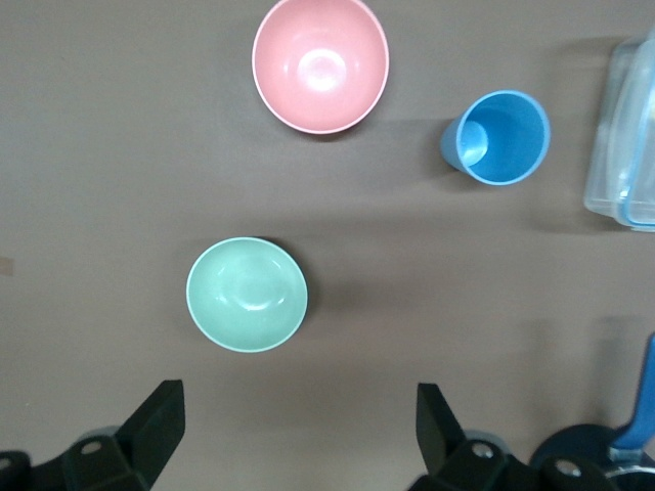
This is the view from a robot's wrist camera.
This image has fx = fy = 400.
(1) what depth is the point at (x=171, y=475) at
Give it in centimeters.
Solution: 55.4 centimeters
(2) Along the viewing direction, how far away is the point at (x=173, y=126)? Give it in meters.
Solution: 0.453 meters
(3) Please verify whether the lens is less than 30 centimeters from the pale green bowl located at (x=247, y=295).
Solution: No
